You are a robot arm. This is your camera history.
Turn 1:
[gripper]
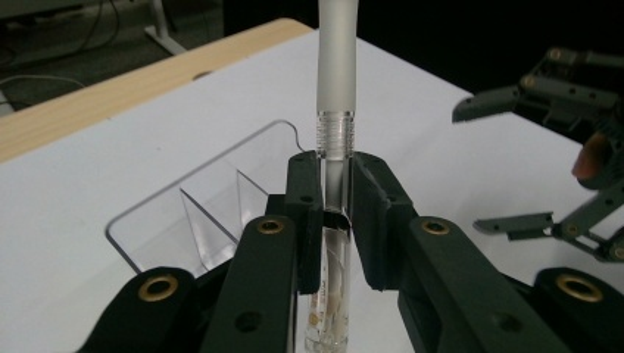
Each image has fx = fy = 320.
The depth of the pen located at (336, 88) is 4.0 inches.
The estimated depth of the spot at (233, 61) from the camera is 18.9 inches.
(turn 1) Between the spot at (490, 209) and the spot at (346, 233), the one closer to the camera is the spot at (346, 233).
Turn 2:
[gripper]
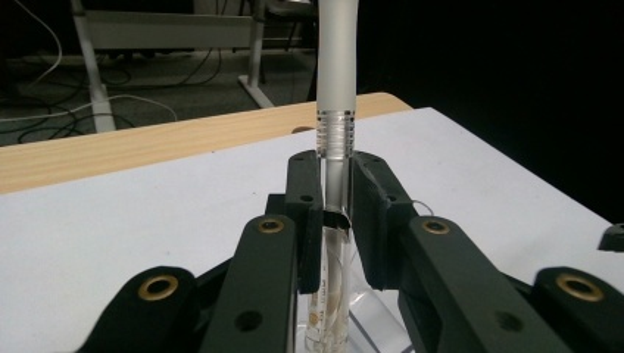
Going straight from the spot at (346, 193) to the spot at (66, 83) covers 74.2 inches.
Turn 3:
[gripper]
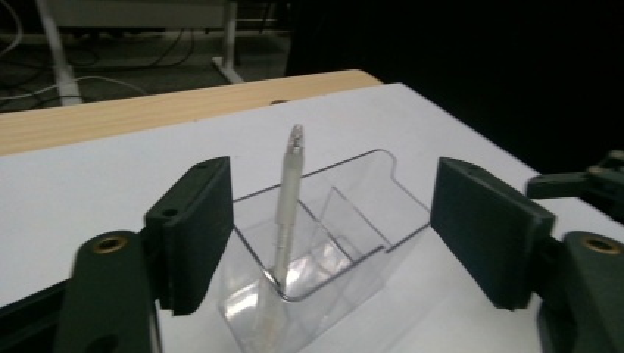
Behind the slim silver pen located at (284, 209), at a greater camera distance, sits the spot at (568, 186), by 2.8 inches.
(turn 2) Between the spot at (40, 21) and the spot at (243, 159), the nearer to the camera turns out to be the spot at (243, 159).
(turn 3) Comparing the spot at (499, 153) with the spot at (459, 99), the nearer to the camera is the spot at (499, 153).
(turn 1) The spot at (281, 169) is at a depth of 10.0 inches.
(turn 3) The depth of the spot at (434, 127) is 19.7 inches.
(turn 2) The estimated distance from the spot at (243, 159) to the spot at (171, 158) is 3.3 inches.
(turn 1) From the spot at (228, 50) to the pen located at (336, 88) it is 17.7 inches.
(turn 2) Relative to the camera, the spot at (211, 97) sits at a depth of 64.4 inches.
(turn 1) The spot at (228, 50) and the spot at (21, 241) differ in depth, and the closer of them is the spot at (21, 241).
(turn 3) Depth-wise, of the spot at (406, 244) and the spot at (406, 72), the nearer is the spot at (406, 244).
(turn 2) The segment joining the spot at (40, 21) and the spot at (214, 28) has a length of 24.5 inches.
